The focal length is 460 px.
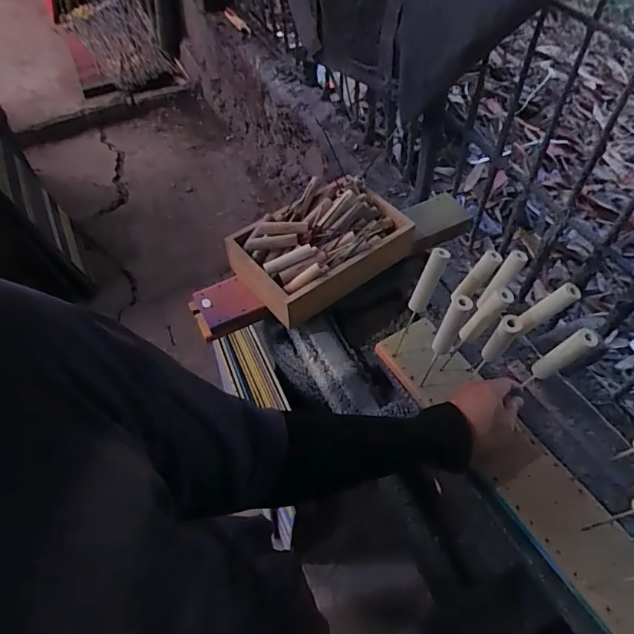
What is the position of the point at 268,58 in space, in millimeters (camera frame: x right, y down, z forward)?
(-231, -1223, 2168)

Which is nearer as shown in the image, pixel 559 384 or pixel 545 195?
pixel 559 384

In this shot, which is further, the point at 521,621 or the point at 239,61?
the point at 239,61

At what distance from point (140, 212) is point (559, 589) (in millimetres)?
2227

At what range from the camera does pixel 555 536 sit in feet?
1.598

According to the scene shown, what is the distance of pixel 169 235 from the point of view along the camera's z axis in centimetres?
217.9

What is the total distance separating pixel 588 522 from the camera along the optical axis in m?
0.498

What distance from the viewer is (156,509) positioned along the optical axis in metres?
0.253

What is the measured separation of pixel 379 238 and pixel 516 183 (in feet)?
5.336

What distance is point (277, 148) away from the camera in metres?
2.165

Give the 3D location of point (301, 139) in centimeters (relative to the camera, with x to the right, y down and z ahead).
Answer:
(-6.7, -75.8, 195.3)

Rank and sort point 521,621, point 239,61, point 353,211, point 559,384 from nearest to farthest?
point 521,621 < point 559,384 < point 353,211 < point 239,61

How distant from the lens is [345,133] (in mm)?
1749

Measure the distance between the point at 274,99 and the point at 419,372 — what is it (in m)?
1.868

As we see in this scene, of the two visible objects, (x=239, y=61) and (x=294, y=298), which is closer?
(x=294, y=298)

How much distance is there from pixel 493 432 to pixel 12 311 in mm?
442

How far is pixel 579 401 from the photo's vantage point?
0.603 m

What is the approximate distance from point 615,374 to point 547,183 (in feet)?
4.084

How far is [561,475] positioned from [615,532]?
72mm

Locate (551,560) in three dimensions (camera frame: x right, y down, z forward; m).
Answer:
(0.244, 0.254, 0.477)

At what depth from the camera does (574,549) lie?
1.570 feet

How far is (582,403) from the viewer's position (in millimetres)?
600

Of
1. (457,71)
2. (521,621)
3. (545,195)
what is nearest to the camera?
(521,621)
